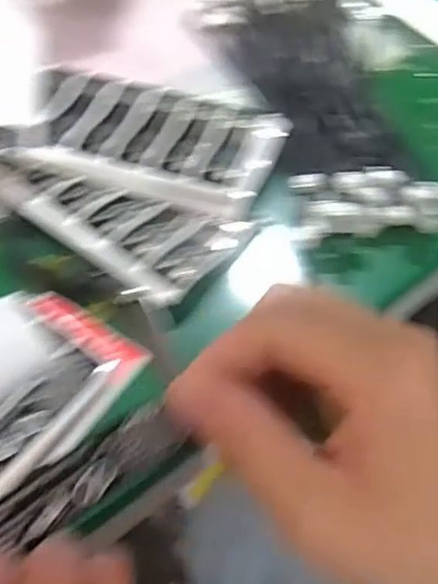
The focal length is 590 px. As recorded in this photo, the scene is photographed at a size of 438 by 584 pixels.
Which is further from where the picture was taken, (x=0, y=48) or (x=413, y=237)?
(x=0, y=48)

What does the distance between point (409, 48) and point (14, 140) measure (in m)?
0.317

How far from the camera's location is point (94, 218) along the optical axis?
1.229 ft

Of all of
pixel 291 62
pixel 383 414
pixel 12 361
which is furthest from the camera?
pixel 291 62

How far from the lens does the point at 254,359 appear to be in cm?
17.7

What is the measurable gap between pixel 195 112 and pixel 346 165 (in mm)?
112

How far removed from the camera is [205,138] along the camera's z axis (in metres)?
0.394

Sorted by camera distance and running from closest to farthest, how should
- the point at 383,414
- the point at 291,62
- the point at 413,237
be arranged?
the point at 383,414 → the point at 413,237 → the point at 291,62

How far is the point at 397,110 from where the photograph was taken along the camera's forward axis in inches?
16.98

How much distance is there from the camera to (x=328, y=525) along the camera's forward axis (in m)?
0.158

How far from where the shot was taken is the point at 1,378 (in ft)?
1.050

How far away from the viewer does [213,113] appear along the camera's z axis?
411 millimetres

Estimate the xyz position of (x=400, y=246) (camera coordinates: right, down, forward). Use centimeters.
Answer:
(11.8, -3.0, 36.7)

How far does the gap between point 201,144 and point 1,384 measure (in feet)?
0.618

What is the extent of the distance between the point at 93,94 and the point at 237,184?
0.444 ft

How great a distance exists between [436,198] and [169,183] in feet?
0.558

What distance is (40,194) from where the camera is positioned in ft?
1.284

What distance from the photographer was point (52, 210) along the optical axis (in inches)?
15.16

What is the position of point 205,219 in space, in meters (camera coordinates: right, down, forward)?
(-0.007, -0.046, 0.377)

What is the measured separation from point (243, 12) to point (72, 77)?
0.149m

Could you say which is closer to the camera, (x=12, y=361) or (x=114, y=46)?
(x=12, y=361)

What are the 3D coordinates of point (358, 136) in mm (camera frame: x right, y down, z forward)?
(97, -107, 393)

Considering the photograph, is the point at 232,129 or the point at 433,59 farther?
the point at 433,59
